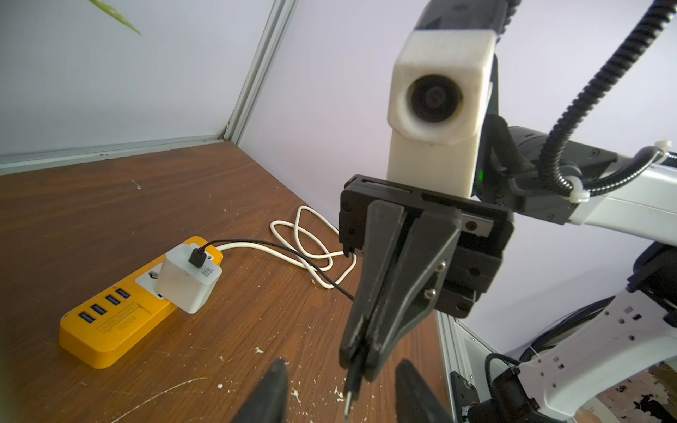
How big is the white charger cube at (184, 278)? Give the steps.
Actual size ~ 6.7 cm
Opposite edges: (170, 301), (204, 249)
Size in pixels = sqrt((204 - 170)**2 + (301 - 249)**2) = 62 px
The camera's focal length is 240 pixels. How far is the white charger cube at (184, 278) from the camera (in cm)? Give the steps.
Depth = focal length * actual size / size in pixels = 240 * 6.7 / 62 = 25.9 cm
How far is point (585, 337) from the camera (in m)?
0.329
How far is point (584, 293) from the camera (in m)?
0.571
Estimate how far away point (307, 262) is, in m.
0.469
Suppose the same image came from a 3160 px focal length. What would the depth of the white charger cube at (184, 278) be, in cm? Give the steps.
Depth = focal length * actual size / size in pixels = 3160 * 6.7 / 62 = 341.5 cm
